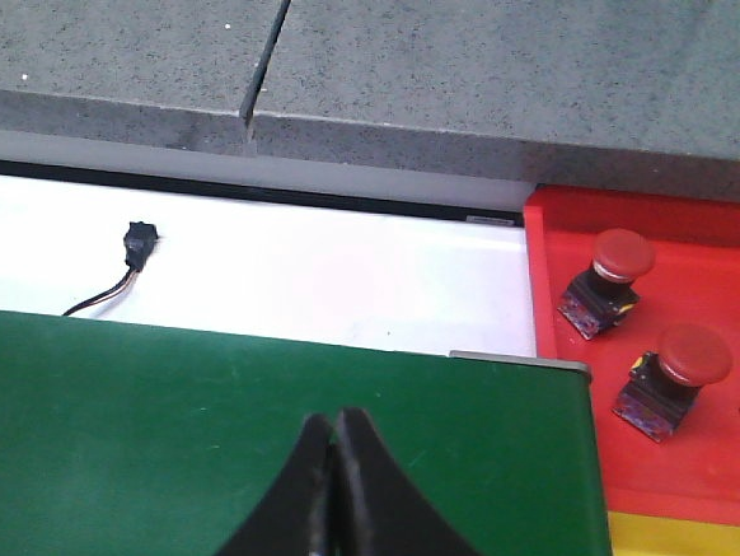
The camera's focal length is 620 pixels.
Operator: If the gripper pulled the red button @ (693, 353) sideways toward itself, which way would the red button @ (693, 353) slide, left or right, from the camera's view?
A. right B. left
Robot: B
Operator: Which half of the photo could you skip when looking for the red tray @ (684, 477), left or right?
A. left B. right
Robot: A
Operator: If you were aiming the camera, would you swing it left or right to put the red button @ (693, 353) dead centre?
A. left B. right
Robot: B
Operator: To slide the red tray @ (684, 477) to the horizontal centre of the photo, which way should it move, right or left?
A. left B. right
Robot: A
